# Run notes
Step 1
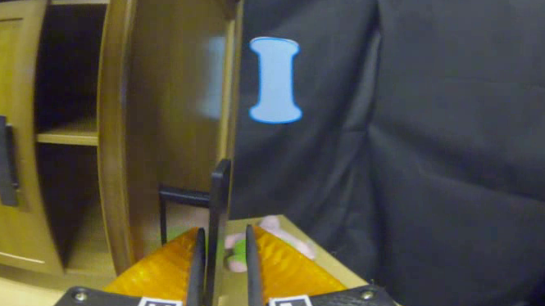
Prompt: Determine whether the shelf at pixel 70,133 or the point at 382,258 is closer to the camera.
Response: shelf at pixel 70,133

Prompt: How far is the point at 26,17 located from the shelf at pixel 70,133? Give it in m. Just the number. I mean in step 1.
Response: 0.203

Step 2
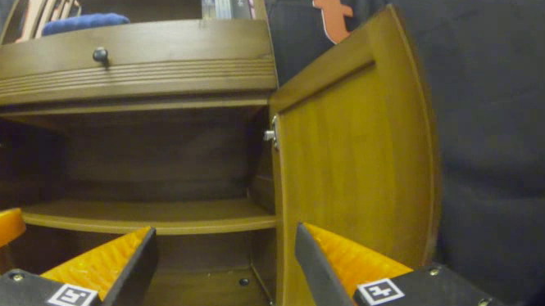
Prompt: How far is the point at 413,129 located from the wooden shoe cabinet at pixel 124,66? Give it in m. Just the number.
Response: 0.381

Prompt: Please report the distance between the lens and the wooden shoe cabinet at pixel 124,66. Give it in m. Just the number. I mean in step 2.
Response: 0.327

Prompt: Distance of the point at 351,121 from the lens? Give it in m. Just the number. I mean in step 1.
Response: 0.966

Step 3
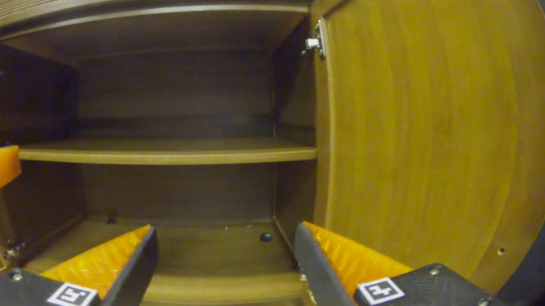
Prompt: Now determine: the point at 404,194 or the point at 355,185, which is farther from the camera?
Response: point at 355,185

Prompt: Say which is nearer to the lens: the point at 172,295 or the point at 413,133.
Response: point at 413,133

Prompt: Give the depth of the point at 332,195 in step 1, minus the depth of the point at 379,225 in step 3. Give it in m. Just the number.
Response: 0.807

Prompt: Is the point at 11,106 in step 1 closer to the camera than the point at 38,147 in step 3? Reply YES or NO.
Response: YES

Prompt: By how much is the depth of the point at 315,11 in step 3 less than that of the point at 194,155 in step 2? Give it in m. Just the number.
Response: 0.365

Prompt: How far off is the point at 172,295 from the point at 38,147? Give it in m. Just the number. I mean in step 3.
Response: 0.359

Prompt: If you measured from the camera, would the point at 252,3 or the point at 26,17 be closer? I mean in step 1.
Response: point at 26,17

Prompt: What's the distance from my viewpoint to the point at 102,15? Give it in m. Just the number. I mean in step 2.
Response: 0.348

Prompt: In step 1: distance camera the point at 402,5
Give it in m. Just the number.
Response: 0.840

